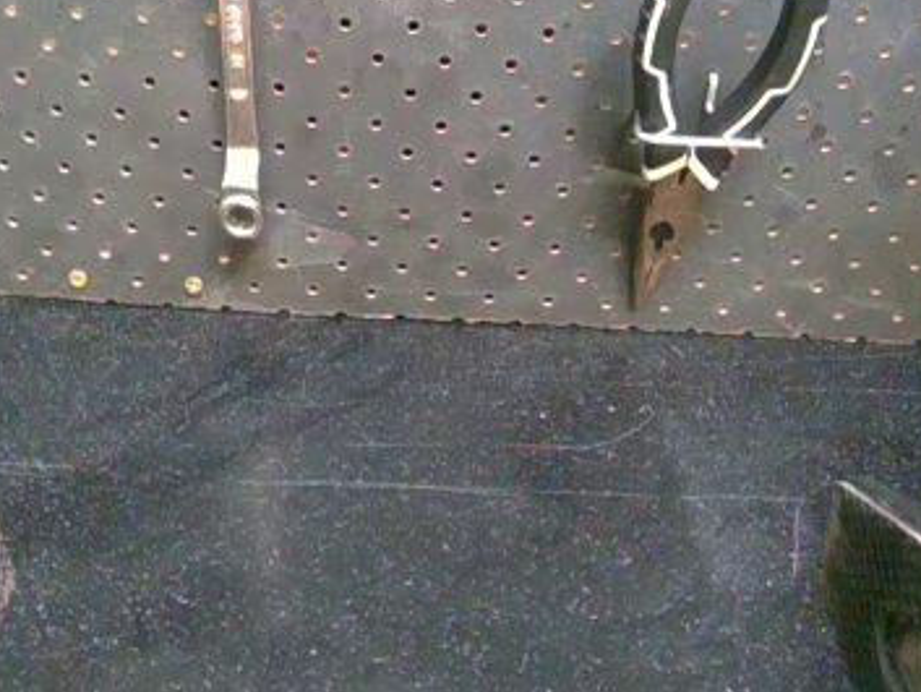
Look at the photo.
Is the black-handled pliers less than 11 cm from where the fingers end? no
Estimate how far the chrome wrench sits to the left or right of the gripper tips. Measure in centimetres. Round it. Answer in a sentence. The arm's lateral step to align the jaws with the chrome wrench is 8 cm to the left.
What's the approach distance from the fingertips to the chrome wrench in centimetres? Round it. Answer in a sentence. Only counting the approach direction, the chrome wrench is forward of the fingertip plane by 24 cm.
